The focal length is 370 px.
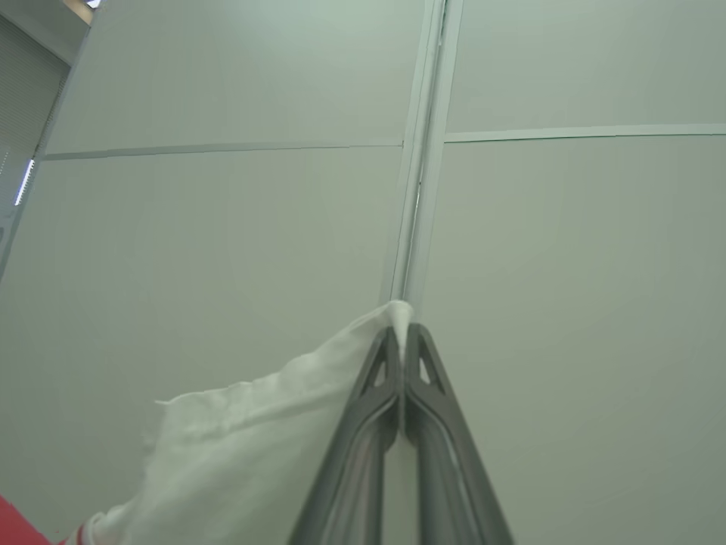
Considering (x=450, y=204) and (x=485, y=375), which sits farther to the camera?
(x=450, y=204)

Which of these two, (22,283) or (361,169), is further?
(22,283)

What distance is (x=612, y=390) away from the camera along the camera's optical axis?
41.1cm

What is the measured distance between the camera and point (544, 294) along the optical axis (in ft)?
1.524

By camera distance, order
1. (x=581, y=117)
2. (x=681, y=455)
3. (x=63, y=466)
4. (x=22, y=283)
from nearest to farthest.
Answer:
(x=681, y=455) < (x=581, y=117) < (x=63, y=466) < (x=22, y=283)

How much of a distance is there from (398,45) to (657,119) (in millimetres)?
411

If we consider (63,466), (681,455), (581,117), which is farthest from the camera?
(63,466)

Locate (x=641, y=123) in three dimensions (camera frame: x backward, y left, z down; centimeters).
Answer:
(-48.6, -38.1, -20.7)

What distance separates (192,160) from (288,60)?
246mm

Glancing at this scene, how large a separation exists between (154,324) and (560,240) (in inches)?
25.43

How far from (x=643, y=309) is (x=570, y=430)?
175mm

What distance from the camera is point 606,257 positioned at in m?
0.454

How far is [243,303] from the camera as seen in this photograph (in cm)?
59.8

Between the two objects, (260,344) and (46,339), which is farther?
(46,339)

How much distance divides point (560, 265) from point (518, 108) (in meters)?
0.247

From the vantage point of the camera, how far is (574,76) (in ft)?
1.757

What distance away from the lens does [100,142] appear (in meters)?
0.788

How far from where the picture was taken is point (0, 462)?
2.226ft

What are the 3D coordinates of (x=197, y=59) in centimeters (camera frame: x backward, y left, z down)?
(-77.0, 32.1, -41.1)

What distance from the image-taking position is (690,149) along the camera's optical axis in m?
0.456

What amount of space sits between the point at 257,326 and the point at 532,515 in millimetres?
451

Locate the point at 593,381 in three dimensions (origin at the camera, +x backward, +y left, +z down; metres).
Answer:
(-0.420, -0.280, 0.132)

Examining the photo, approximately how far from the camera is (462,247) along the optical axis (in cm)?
51.5
